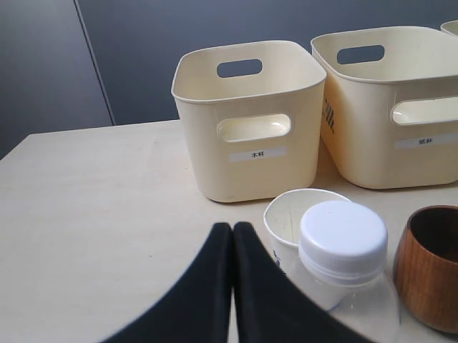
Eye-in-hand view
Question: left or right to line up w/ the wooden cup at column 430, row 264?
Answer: I'd say right.

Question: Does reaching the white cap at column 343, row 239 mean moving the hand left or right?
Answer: Confirmed: right.

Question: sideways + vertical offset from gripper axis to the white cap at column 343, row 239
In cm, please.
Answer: Go 7.1cm right and 5.5cm down.

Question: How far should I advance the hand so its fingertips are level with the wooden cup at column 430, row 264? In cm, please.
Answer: Still 11.8cm.

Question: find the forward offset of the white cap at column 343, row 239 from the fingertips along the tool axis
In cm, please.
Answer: Approximately 8.8cm.

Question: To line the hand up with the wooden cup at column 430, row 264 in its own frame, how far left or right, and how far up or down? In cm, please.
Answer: Move 14.9cm right and 9.6cm down.

